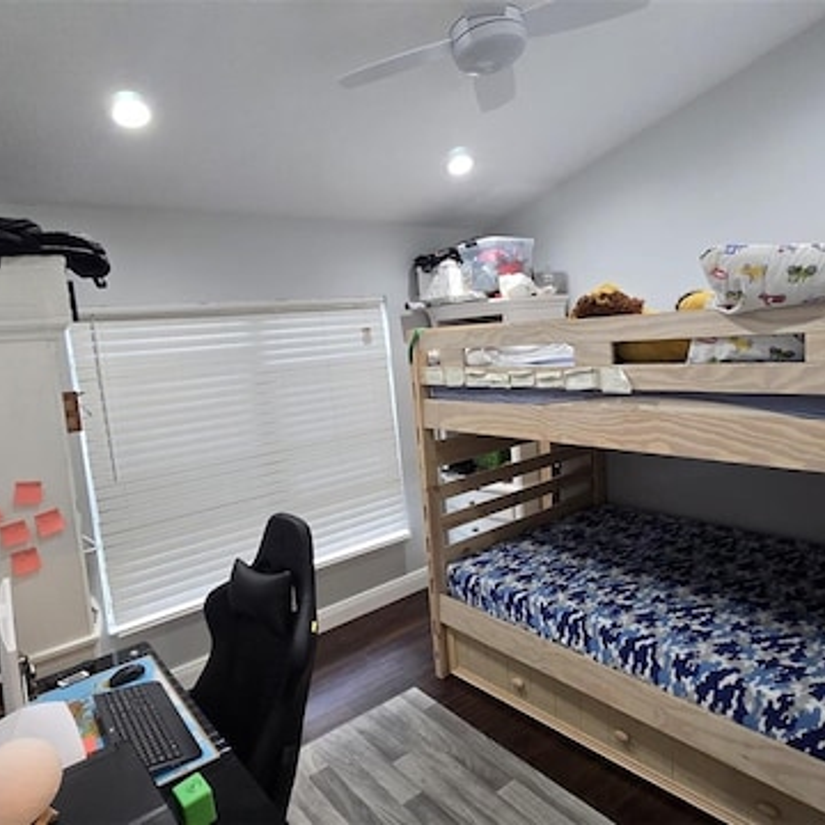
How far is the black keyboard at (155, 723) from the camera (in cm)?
141.7
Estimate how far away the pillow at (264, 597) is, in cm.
151.7
